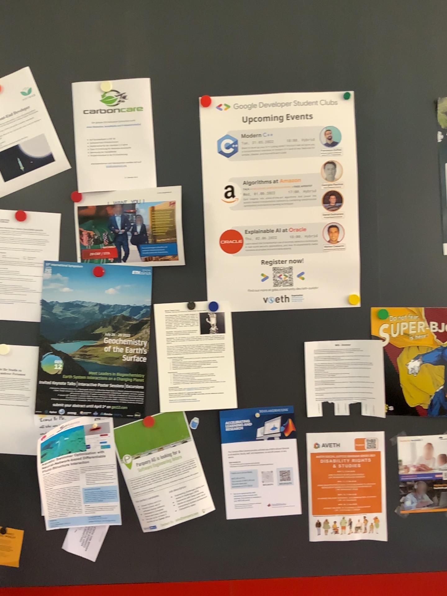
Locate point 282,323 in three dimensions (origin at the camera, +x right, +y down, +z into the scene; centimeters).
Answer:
(16, 9, 135)

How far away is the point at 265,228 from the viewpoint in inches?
52.8

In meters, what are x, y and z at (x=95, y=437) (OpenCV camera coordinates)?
(-0.35, 0.40, 1.35)

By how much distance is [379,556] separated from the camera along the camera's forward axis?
4.44 feet

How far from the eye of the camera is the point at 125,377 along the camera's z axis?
4.44 feet

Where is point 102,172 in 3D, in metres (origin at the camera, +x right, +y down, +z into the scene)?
(-0.32, -0.32, 1.34)

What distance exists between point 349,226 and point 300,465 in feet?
2.18

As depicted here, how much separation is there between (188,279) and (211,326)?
0.14m

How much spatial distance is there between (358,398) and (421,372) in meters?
0.18

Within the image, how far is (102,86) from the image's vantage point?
4.40 ft

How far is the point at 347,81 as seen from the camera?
134 centimetres

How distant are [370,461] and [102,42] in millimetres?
1349

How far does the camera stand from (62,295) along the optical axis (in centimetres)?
135

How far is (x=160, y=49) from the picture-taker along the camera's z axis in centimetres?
134

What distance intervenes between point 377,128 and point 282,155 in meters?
0.27

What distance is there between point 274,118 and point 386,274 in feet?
1.70

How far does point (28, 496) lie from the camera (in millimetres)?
1354

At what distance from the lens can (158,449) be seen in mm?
1349
